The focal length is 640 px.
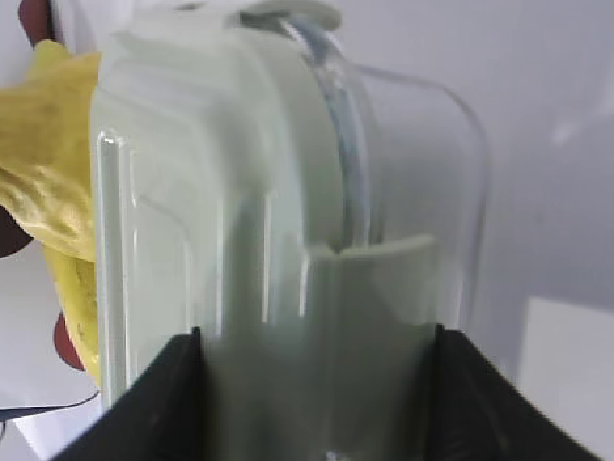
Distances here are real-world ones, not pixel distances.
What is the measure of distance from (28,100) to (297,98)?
0.14 meters

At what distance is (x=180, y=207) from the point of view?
119mm

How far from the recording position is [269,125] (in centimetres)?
9.4

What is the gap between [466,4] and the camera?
13.4cm

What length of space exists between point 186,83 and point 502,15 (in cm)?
6.4

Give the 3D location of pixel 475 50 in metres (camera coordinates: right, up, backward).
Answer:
(0.035, 0.038, -0.134)

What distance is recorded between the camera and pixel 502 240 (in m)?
0.14

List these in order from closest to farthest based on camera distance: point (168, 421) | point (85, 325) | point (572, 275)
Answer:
point (168, 421) < point (572, 275) < point (85, 325)

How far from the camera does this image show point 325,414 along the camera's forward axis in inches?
3.77

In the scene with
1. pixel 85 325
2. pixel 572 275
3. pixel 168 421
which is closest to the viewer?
pixel 168 421

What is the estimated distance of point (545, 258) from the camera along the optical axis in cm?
13.1

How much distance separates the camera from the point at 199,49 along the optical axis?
0.11 meters

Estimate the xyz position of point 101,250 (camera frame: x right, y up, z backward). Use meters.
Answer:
(-0.048, -0.005, -0.153)

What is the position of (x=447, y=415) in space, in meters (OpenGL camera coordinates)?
(0.021, -0.028, -0.097)

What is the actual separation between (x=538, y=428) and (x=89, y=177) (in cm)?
16.3

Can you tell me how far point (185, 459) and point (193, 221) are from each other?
40 mm

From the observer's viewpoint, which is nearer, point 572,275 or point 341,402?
point 341,402

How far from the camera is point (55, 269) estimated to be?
285 millimetres

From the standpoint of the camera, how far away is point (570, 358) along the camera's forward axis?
0.13 m

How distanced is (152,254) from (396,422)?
2.42 inches

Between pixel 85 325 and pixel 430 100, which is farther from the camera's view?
pixel 85 325
